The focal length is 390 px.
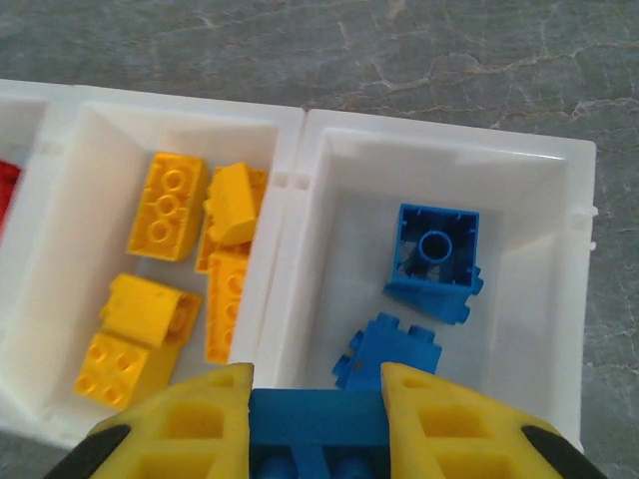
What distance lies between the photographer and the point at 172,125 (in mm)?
195

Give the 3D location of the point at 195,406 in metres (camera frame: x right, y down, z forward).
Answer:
(-0.023, 0.031, 0.070)

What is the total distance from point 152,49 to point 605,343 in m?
0.353

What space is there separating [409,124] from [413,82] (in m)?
0.108

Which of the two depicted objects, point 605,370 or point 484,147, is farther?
point 605,370

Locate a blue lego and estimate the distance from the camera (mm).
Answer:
(318,431), 71 mm

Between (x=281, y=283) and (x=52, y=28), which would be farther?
(x=52, y=28)

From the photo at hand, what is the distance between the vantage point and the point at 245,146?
0.198 metres

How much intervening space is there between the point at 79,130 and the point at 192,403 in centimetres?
17.3

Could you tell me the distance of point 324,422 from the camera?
0.073 meters

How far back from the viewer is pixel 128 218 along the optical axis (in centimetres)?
23.3

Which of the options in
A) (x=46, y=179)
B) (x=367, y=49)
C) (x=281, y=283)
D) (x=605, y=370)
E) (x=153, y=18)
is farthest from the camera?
(x=153, y=18)

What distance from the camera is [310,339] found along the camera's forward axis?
219 mm

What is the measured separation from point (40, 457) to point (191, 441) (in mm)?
254

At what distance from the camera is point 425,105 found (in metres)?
0.252

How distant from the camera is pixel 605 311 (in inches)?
8.39

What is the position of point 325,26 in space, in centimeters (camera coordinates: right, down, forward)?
(0.2, -14.9, 27.5)

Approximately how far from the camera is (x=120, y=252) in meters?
0.231
